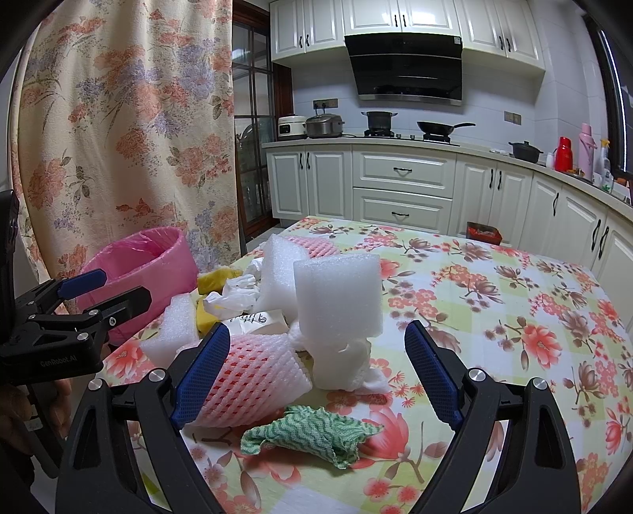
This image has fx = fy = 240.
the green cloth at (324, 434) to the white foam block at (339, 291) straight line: 11.1 centimetres.
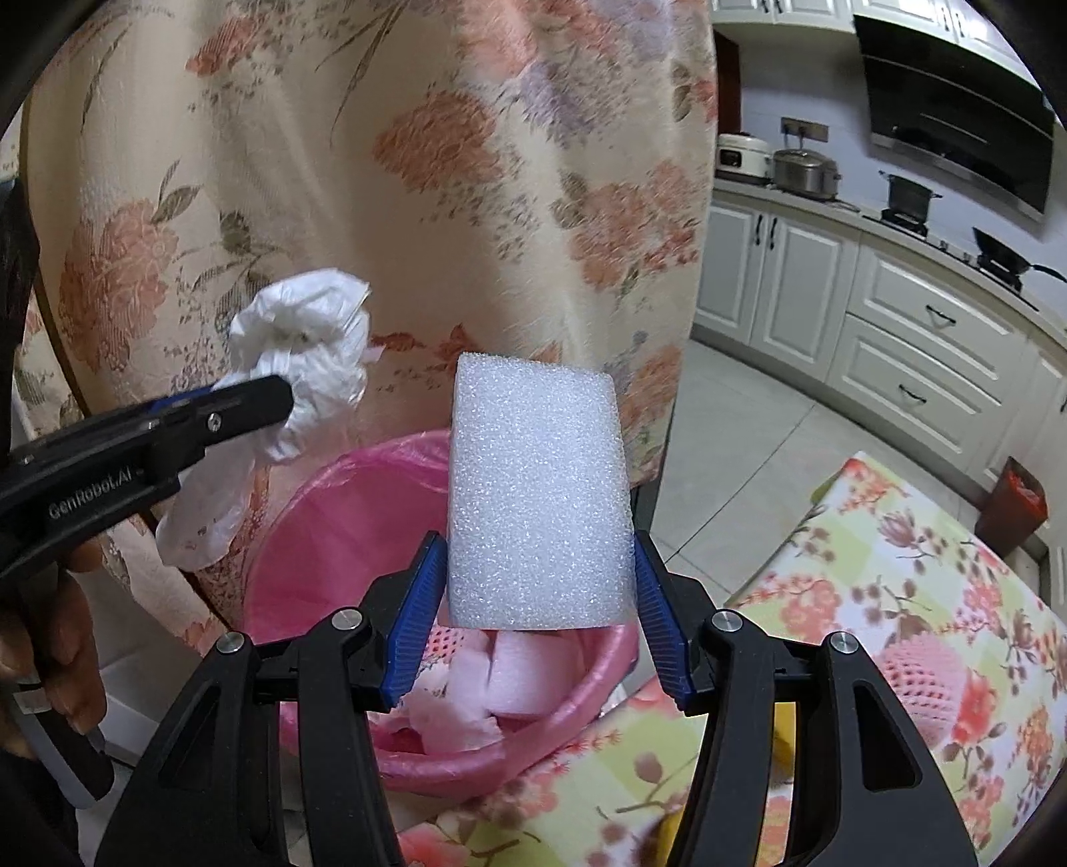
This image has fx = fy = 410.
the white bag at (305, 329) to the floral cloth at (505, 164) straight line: 17.6 centimetres.
